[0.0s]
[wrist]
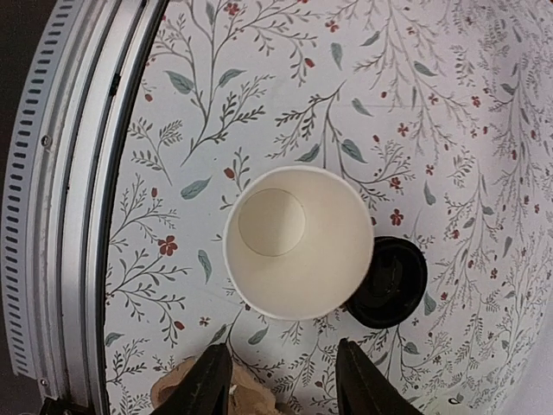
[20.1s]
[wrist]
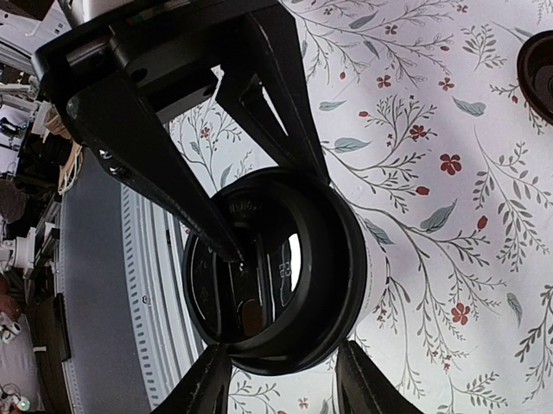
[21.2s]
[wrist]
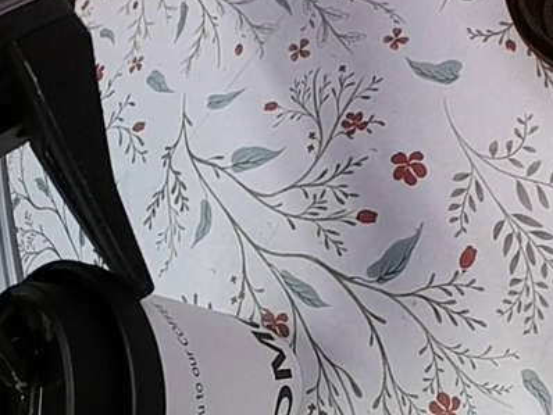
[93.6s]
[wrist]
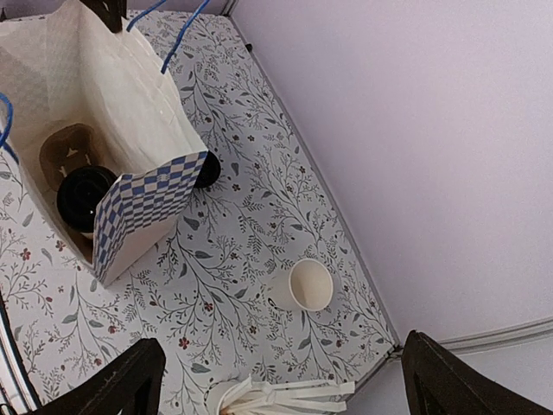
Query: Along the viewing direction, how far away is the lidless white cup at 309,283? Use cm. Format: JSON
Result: {"result_cm": 49.9}
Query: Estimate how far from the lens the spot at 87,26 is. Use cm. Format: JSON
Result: {"result_cm": 24.5}
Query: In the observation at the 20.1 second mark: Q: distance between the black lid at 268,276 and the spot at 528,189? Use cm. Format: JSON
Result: {"result_cm": 18.3}
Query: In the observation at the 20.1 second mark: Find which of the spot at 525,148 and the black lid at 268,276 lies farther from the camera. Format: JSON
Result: {"result": "spot at 525,148"}
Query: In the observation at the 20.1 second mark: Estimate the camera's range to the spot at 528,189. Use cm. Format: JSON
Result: {"result_cm": 14.9}
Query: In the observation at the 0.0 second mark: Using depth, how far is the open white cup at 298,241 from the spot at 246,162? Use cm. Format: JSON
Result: {"result_cm": 8.6}
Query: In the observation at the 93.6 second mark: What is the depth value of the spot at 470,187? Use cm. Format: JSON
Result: {"result_cm": 47.9}
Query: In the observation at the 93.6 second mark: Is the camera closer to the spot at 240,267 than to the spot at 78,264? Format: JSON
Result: {"result": false}
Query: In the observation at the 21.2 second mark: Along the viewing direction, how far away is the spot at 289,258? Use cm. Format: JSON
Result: {"result_cm": 22.5}
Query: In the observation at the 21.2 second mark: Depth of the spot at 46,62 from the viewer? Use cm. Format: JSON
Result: {"result_cm": 10.8}
